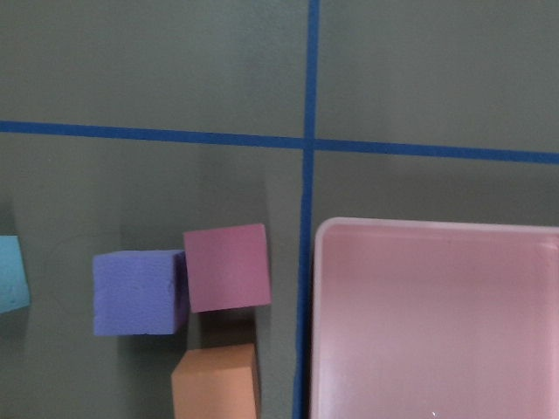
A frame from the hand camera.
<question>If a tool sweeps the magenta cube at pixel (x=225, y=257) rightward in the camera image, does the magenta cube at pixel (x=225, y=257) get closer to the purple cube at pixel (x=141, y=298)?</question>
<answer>no</answer>
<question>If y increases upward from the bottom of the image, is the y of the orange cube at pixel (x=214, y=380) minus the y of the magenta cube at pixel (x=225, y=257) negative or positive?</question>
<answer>negative</answer>
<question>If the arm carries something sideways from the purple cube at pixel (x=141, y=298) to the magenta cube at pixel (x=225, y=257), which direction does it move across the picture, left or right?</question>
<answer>right</answer>
